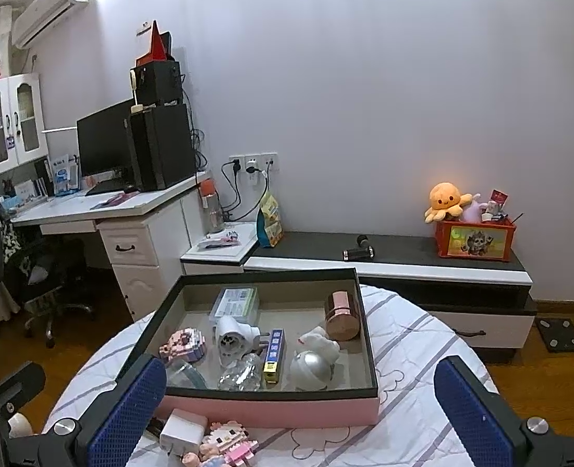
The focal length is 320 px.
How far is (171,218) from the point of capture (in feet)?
4.342

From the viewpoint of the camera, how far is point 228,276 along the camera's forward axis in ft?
1.616

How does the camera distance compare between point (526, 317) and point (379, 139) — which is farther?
point (379, 139)

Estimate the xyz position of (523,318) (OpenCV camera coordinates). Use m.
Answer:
(0.941, 0.313, 0.994)

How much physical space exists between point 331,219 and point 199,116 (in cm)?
83.2

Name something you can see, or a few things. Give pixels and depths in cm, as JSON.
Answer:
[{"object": "white charger", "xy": [183, 430], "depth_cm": 25.8}, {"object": "pink tray", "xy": [272, 408], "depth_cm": 27.5}]

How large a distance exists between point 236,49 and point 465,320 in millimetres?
1535

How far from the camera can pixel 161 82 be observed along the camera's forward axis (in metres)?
1.235

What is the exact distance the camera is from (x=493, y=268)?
1.079 m

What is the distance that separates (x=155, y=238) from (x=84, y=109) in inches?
49.51

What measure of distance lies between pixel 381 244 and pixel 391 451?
3.814 ft

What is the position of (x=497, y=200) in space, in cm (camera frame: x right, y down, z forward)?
(92.3, -17.1, 120.1)

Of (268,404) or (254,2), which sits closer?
(268,404)

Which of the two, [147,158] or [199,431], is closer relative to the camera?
[199,431]

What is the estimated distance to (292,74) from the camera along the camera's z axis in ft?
4.287

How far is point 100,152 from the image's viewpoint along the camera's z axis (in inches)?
61.33

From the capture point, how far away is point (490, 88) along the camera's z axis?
1.072 m

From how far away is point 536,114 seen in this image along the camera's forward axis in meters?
1.030
